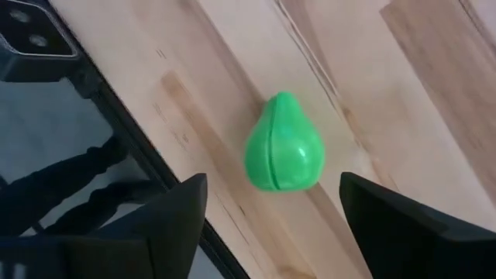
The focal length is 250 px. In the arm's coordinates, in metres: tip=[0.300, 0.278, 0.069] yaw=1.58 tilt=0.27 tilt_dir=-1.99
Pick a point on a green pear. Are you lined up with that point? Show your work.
Green pear: pixel (284, 145)
Going straight down, the gripper lands at: (283, 165)
Error right in the image ≈ 0.000 m
Error up in the image ≈ 0.011 m
Image right, in the arm's axes = (cos(yaw), sin(yaw)) = (cos(1.58), sin(1.58)) = (-0.009, 1.000)
Image up, in the arm's axes = (-sin(yaw), cos(yaw)) = (-1.000, -0.009)
Move = error right × image right + error up × image up = 0.000 × (-0.009, 1.000) + 0.011 × (-1.000, -0.009) = (-0.011, 0.000) m
Goal = tip + move = (0.300, 0.278) + (-0.011, 0.000) = (0.289, 0.278) m
Length of the move = √((-0.011)² + 0.000²) = 0.011 m
Lined up (within 0.02 m)? 0.011 < 0.02, so yes
